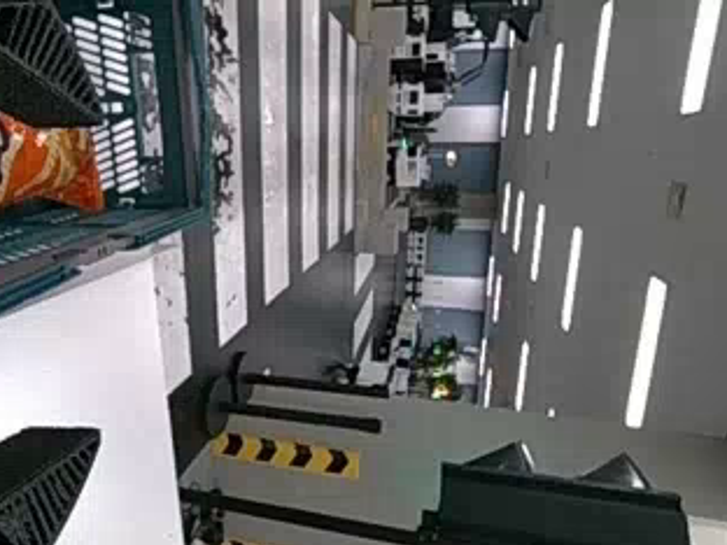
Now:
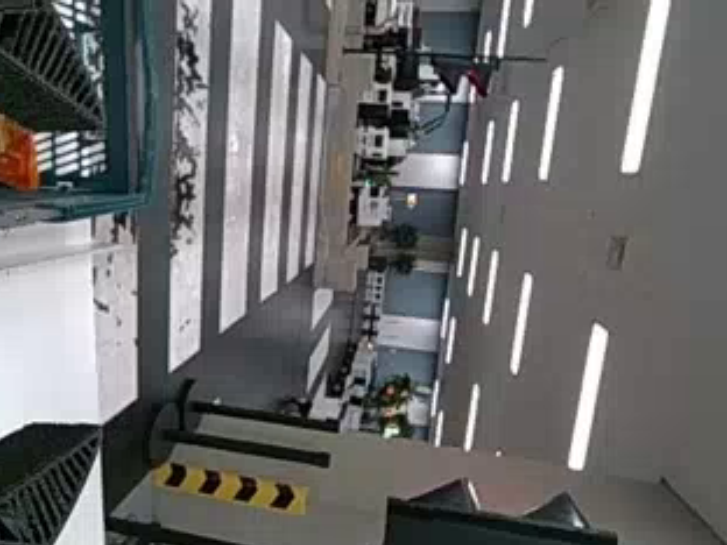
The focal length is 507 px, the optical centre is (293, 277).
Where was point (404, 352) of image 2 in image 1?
[449, 312]
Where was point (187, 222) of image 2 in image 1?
[227, 199]
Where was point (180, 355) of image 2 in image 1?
[229, 329]
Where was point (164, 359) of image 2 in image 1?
[214, 335]
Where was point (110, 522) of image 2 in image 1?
[179, 488]
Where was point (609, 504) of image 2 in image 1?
[670, 461]
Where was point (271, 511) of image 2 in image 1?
[326, 476]
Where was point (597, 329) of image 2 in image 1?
[654, 282]
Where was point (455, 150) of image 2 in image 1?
[495, 100]
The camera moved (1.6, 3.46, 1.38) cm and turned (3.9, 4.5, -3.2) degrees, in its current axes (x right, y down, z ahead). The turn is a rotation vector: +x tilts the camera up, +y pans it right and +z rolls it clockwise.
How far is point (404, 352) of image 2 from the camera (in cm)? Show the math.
Match in image 1: (449, 312)
Lens distortion: small
With the camera's turn undone = (449, 312) rotated by (-3.9, -4.5, 3.2) degrees = (404, 353)
Parallax in y = 353 - 352 = 1 px, too small to triangulate
Depth ≈ 1504.7 cm
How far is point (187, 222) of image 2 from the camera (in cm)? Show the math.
Match in image 1: (227, 199)
Lens distortion: small
With the camera's turn undone = (227, 199) rotated by (-3.9, -4.5, 3.2) degrees = (190, 229)
Parallax in y = 229 - 222 = 7 px, too small to triangulate
Depth ≈ 269.0 cm
